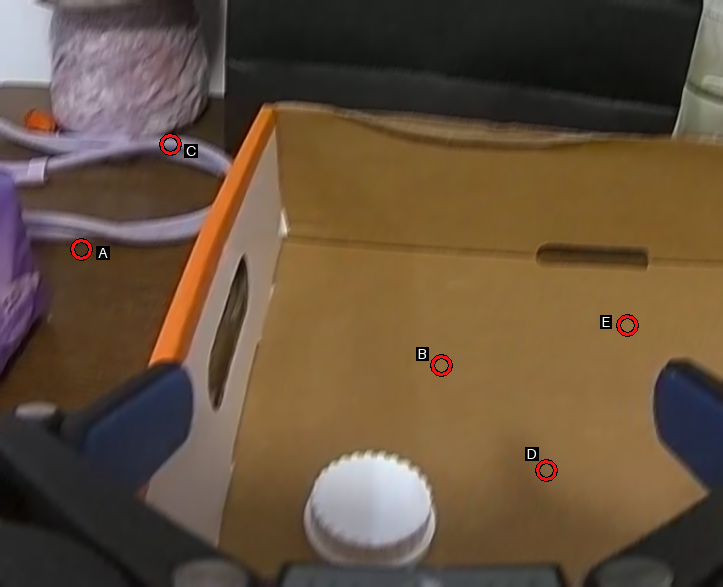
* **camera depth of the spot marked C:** 0.401 metres
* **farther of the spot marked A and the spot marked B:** the spot marked A
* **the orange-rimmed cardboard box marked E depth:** 0.313 metres
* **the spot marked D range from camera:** 0.250 metres
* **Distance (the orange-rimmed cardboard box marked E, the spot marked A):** 0.264 metres
